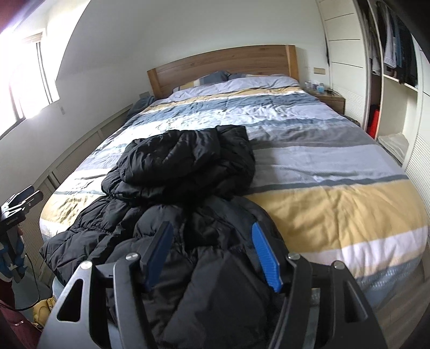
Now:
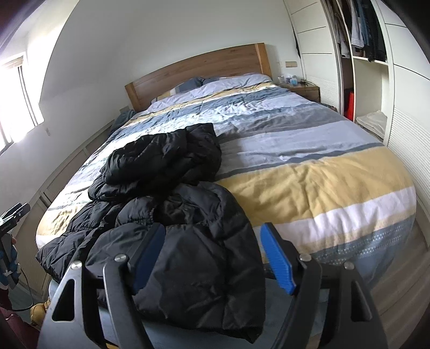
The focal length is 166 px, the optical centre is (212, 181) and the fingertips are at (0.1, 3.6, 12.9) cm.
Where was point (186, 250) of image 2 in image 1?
[226, 284]
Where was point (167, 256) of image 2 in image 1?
[208, 292]
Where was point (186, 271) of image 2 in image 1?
[228, 310]
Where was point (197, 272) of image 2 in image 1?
[241, 312]
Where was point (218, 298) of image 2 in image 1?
[261, 337]
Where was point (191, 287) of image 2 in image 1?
[236, 329]
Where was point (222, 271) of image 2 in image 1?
[265, 310]
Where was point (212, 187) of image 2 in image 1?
[249, 206]
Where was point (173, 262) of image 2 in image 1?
[215, 300]
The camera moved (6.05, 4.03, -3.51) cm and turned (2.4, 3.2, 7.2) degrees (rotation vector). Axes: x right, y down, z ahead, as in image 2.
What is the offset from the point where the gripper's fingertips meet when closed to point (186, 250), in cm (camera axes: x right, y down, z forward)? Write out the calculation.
Match in image 1: (226, 284)
Lens distortion: too large to triangulate
Depth by eye ~ 20.1 cm
Right of the camera ~ -3.4 cm
Down from the camera ~ 9.1 cm
Offset = (right, down, depth) - fingertips = (-3.4, 9.1, 20.1) - (0.1, 3.6, 12.9) = (-3.5, 5.5, 7.2) cm
Is that point where the fingertips would close? no
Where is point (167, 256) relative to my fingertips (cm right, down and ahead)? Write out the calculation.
Match in image 1: (208, 292)
Lens distortion: too large to triangulate
Depth by eye ~ 19.1 cm
Right of the camera ~ -5.9 cm
Down from the camera ~ 9.7 cm
Offset = (right, down, depth) - fingertips = (-5.9, 9.7, 19.1) - (0.1, 3.6, 12.9) = (-6.0, 6.1, 6.2) cm
Is that point where the fingertips would close? no
